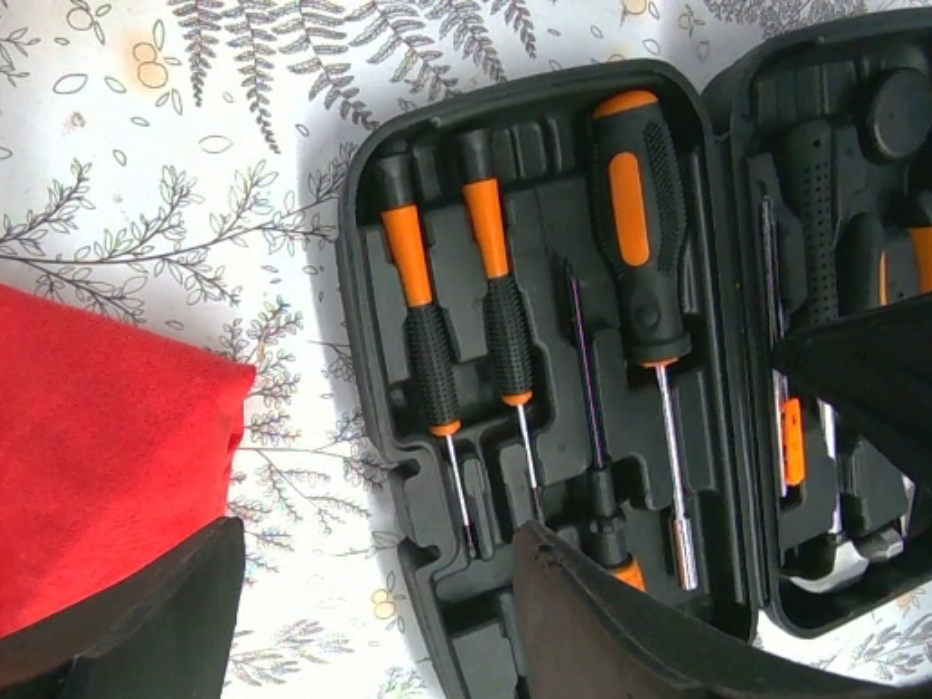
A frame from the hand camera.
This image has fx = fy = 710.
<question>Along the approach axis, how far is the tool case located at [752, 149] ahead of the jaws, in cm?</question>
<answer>19.2 cm</answer>
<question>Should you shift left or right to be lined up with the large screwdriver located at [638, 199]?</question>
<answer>right</answer>
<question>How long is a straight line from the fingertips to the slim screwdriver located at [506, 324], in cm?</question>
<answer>12.1 cm</answer>
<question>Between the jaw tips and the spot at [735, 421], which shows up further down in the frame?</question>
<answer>the jaw tips</answer>
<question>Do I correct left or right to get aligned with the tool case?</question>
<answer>right</answer>
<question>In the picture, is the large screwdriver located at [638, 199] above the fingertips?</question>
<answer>yes</answer>
